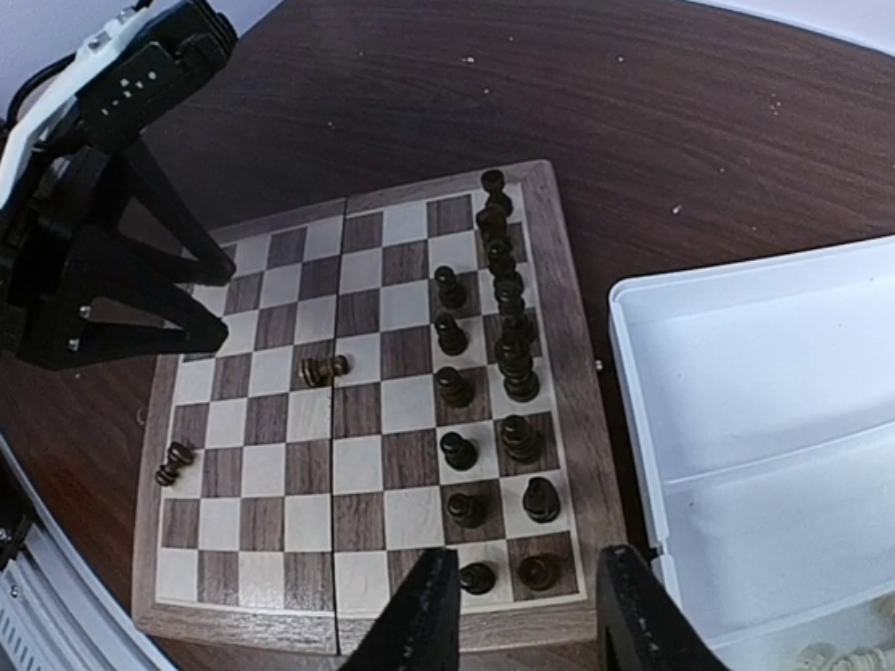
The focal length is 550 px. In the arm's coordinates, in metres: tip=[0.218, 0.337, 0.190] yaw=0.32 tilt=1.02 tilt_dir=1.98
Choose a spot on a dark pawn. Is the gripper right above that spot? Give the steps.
Dark pawn: at (459, 452)
Going straight down, the gripper lands at: (579, 592)
Offset right in the image: about -0.052 m
Offset up in the image: about 0.066 m
Image right, in the arm's axes = (cos(yaw), sin(yaw)) = (cos(0.32), sin(0.32)) = (0.949, 0.315)
Image up, in the arm's axes = (-sin(yaw), cos(yaw)) = (-0.315, 0.949)
Move = offset right * image right + offset up * image up = -0.052 * (0.949, 0.315) + 0.066 * (-0.315, 0.949) = (-0.070, 0.046) m
Target = tip + move = (0.218, 0.337) + (-0.070, 0.046) = (0.148, 0.383) m
Length of the move = sqrt((-0.070)^2 + 0.046^2) = 0.084 m
Lined up (within 0.02 m)? 0.084 >= 0.02, so no
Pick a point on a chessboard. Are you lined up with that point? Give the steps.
Chessboard: at (313, 486)
Going straight down, the gripper lands at: (579, 592)
Offset right in the image: about -0.135 m
Offset up in the image: about 0.051 m
Image right, in the arm's axes = (cos(yaw), sin(yaw)) = (cos(0.32), sin(0.32)) = (0.949, 0.315)
Image up, in the arm's axes = (-sin(yaw), cos(yaw)) = (-0.315, 0.949)
Move = offset right * image right + offset up * image up = -0.135 * (0.949, 0.315) + 0.051 * (-0.315, 0.949) = (-0.144, 0.006) m
Target = tip + move = (0.218, 0.337) + (-0.144, 0.006) = (0.074, 0.343) m
Length of the move = sqrt((-0.144)^2 + 0.006^2) = 0.144 m
Lined up (within 0.02 m)? 0.144 >= 0.02, so no
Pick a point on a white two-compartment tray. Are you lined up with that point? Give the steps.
White two-compartment tray: at (828, 398)
Going straight down, the gripper lands at: (579, 592)
Offset right in the image: about 0.146 m
Offset up in the image: about 0.088 m
Image right, in the arm's axes = (cos(yaw), sin(yaw)) = (cos(0.32), sin(0.32)) = (0.949, 0.315)
Image up, in the arm's axes = (-sin(yaw), cos(yaw)) = (-0.315, 0.949)
Move = offset right * image right + offset up * image up = 0.146 * (0.949, 0.315) + 0.088 * (-0.315, 0.949) = (0.111, 0.130) m
Target = tip + move = (0.218, 0.337) + (0.111, 0.130) = (0.329, 0.467) m
Length of the move = sqrt(0.111^2 + 0.130^2) = 0.171 m
Lined up (within 0.02 m)? 0.171 >= 0.02, so no
